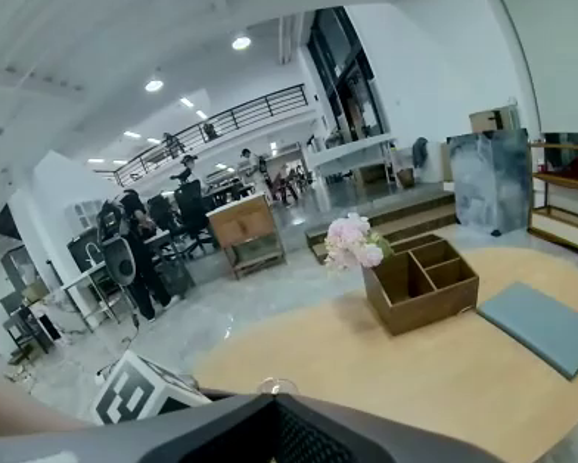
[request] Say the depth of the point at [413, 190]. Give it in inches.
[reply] about 94.3 in
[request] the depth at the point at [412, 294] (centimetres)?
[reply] about 44.1 cm
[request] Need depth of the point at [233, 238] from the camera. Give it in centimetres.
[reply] about 212.1 cm
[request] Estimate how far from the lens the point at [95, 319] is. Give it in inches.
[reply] about 93.7 in
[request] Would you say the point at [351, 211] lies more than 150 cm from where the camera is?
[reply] yes
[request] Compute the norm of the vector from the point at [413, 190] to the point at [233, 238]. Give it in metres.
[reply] about 2.008 m
